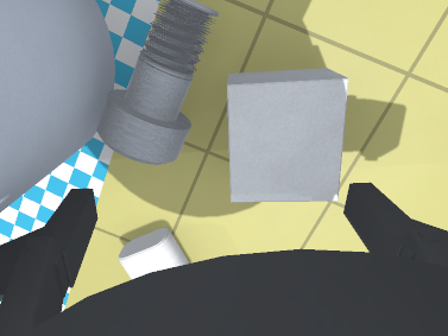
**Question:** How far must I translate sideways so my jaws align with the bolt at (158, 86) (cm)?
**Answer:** Probably 1.9 cm left.

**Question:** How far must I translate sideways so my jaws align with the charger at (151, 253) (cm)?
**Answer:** Probably 2.5 cm left.

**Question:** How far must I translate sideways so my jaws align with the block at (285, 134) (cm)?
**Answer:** Probably 2.0 cm right.

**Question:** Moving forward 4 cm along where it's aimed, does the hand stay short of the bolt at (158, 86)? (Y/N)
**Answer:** N.

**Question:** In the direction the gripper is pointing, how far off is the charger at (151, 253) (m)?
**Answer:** 0.021 m or so.

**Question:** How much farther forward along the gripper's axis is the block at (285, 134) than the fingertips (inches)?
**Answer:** That'd be 0.4 in.

